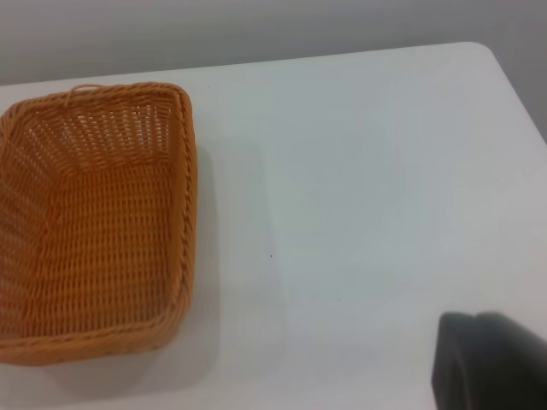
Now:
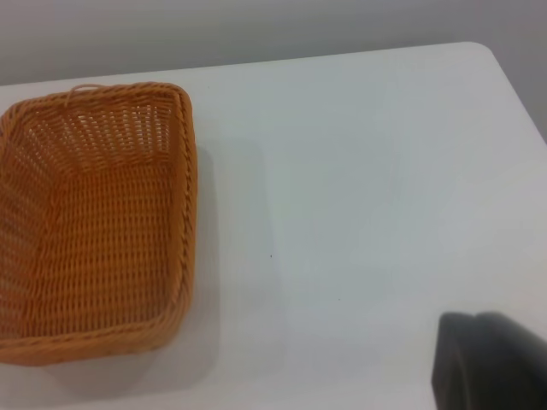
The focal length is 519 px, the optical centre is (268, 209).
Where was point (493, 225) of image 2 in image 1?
[493, 225]
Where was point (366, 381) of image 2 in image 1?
[365, 381]
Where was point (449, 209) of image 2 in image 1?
[448, 209]
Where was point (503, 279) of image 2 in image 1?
[503, 280]
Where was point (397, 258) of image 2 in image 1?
[396, 258]
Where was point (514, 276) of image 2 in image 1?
[513, 276]
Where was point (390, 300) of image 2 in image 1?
[389, 300]
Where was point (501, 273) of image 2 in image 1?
[500, 274]
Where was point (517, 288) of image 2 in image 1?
[517, 288]
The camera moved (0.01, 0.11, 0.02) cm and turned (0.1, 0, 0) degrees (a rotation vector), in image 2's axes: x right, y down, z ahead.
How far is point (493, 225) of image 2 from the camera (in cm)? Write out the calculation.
Same point in image 1: (493, 225)
Lens distortion: small
Corrected for the turn = (493, 225) rotated by (-0.1, 0, 0) degrees = (493, 226)
Parallax in y = 226 − 225 = 1 px, too small to triangulate
Estimated depth ≈ 44.0 cm
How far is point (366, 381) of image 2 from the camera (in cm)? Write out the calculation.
Same point in image 1: (365, 381)
Lens distortion: small
Corrected for the turn = (365, 381) rotated by (-0.1, 0, 0) degrees = (365, 382)
Parallax in x = 365 − 366 = -1 px, too small to triangulate
Estimated depth ≈ 36.2 cm
